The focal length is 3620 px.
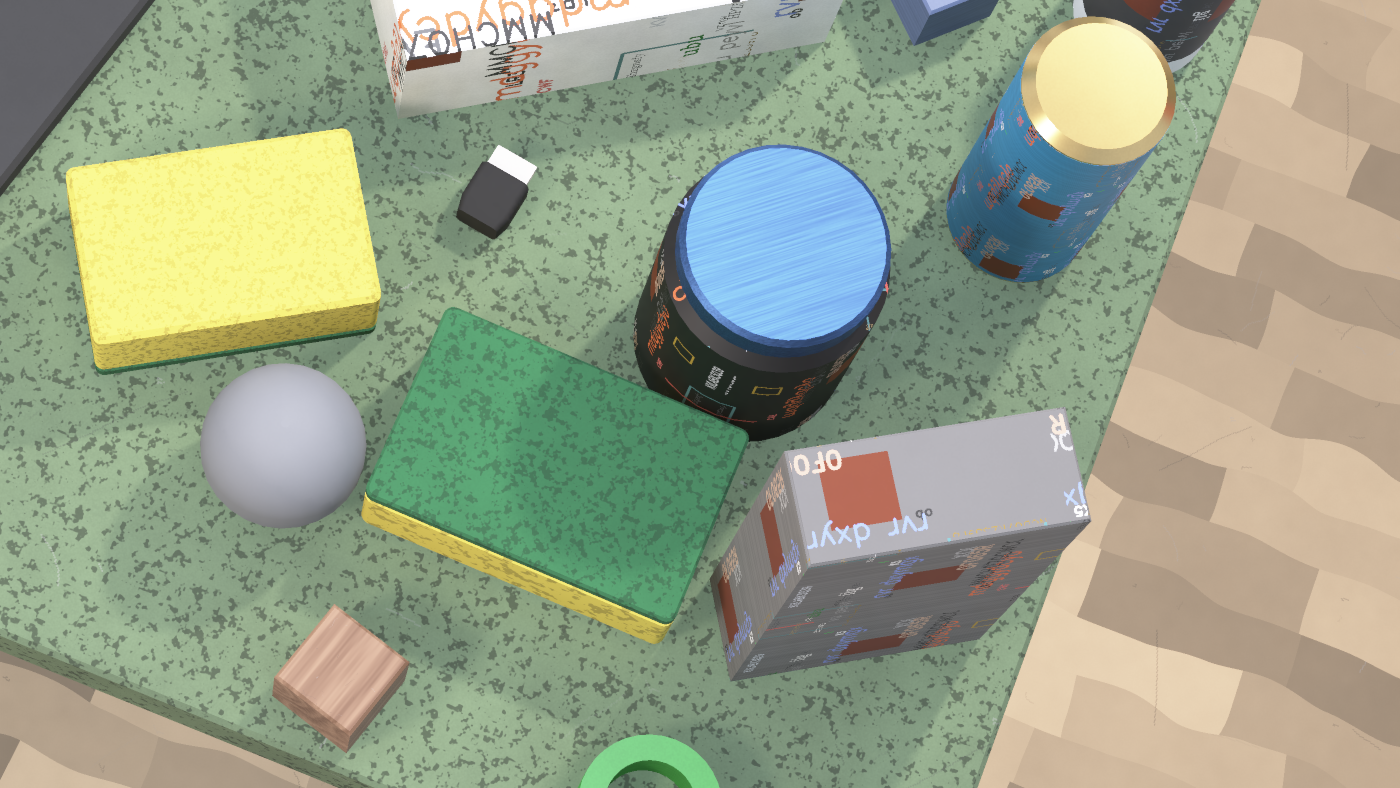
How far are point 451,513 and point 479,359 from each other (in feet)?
0.184

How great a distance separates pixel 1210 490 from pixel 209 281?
99.2cm

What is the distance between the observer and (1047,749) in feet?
6.747

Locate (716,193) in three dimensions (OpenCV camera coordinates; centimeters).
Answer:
(0.5, -6.7, 120.0)

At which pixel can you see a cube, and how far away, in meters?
(340, 678), 1.218 meters

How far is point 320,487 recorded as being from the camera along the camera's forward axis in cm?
122.2

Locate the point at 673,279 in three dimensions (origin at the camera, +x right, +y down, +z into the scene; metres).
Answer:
(-0.009, -0.038, 1.209)

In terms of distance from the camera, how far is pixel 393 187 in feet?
4.279

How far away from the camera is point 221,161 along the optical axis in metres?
1.257

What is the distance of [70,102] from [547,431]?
21.2cm

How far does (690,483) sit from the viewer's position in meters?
1.248

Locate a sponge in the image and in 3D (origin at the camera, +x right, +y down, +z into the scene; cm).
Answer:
[223,251], at (-16.4, -4.9, 124.7)

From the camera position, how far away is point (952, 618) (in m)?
1.236

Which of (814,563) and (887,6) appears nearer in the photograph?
(814,563)

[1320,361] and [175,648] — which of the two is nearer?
[175,648]

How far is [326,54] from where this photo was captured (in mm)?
1315

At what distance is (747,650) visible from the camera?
4.028 feet

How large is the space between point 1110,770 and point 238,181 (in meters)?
0.939
